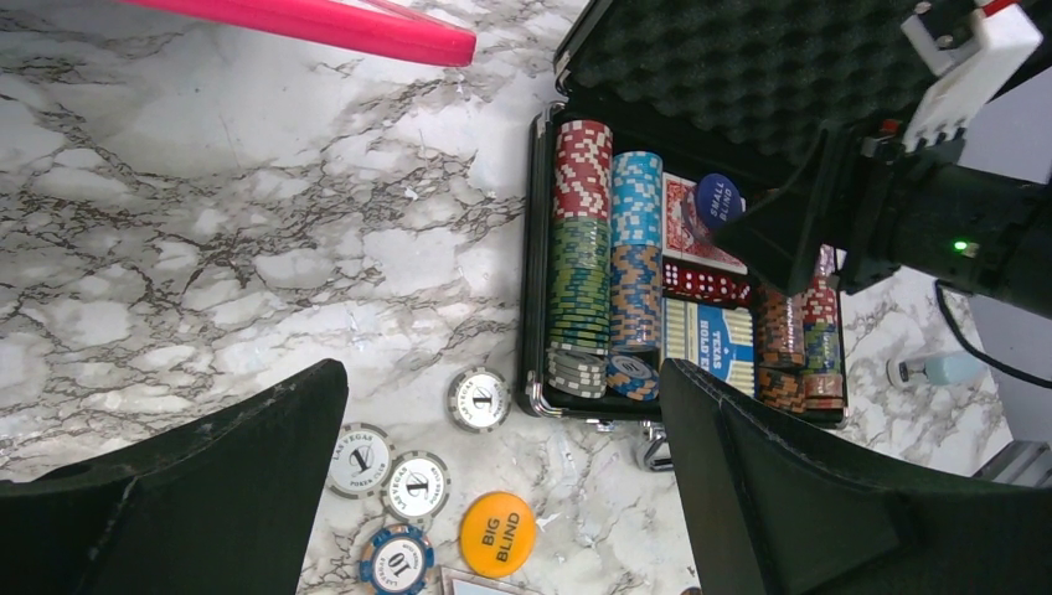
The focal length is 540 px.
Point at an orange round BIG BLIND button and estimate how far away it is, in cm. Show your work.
Location: (498, 527)
Edge pixels: (460, 535), (535, 535)
Size in pixels = 535 - 460 = 75 px
Actual size ≈ 4.7 cm
Distance from the camera = focal length * actual size / size in pixels = 540 * 4.7 / 75 = 33.8 cm
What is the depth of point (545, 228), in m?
0.337
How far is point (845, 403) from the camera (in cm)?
43.7
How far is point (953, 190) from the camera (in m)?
0.260
